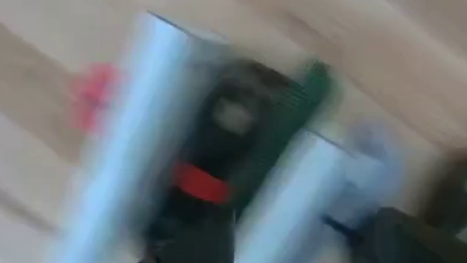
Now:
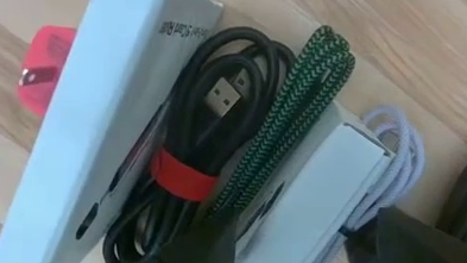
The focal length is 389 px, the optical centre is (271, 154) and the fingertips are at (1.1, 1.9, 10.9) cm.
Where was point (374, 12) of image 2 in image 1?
[360, 46]
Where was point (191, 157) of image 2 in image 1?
[207, 167]
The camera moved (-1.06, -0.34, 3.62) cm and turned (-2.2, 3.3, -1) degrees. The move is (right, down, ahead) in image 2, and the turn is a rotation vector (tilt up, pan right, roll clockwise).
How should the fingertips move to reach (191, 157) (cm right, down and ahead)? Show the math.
In image 1: (207, 167)
Lens distortion: small
Corrected for the turn = (207, 167) rotated by (2.2, -3.3, 1) degrees = (184, 151)
Shift in x = 184 - 191 = -7 px, too small to triangulate
Estimated depth ≈ 16.3 cm
Right of the camera = (x - centre x) · depth / focal length = (191 - 271) · 16.3 / 389 = -3.4 cm
Down from the camera = (y - centre y) · depth / focal length = (157 - 154) · 16.3 / 389 = 0.1 cm
Offset = (right, down, depth) - fingertips = (-3.4, 0.1, 16.3) - (1.1, 1.9, 10.9) = (-4.5, -1.8, 5.4) cm
Would the fingertips close on that exact spot? no
